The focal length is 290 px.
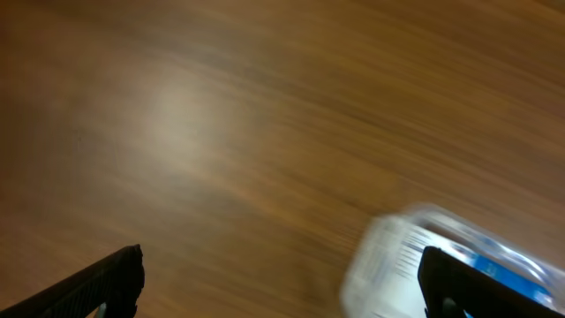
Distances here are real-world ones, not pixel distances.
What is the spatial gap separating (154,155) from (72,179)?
9.2 cm

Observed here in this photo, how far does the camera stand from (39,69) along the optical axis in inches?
12.94

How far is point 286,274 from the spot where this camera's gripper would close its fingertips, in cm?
22.4

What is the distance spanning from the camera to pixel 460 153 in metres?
0.328

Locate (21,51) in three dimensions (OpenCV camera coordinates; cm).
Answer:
(-30.5, -12.6, 33.1)

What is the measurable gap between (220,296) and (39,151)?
0.837ft

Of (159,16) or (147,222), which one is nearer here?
(147,222)

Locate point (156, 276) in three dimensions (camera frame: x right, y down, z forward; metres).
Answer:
(-0.133, 0.122, 0.298)

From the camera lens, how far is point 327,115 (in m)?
0.330

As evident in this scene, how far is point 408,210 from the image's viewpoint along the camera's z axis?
0.316m

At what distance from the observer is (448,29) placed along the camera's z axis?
1.152 ft

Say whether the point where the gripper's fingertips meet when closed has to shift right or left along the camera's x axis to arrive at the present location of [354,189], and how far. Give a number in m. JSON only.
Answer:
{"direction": "right", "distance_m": 0.079}

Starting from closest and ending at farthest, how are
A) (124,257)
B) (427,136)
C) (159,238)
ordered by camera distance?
(124,257), (159,238), (427,136)

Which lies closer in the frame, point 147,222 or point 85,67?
point 147,222

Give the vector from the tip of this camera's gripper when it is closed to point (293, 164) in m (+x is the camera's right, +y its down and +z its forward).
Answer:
(0.012, -0.028, 0.224)

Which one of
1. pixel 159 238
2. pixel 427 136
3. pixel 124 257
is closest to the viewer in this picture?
pixel 124 257

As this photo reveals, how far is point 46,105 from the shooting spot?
32.2cm

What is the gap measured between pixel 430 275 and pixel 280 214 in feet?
0.750

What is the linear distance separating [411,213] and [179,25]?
0.347 m

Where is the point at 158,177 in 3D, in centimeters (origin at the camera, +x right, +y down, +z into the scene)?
(-13.7, 1.9, 31.3)

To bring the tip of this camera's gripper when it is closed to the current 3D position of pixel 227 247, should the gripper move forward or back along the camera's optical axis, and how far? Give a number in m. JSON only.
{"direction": "forward", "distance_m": 0.209}

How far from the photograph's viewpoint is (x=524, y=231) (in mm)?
316

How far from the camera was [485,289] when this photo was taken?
66 mm

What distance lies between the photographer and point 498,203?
32.0 cm

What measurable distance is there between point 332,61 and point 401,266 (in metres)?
0.235

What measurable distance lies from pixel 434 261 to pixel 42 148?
15.34 inches

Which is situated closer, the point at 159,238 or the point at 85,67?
the point at 159,238
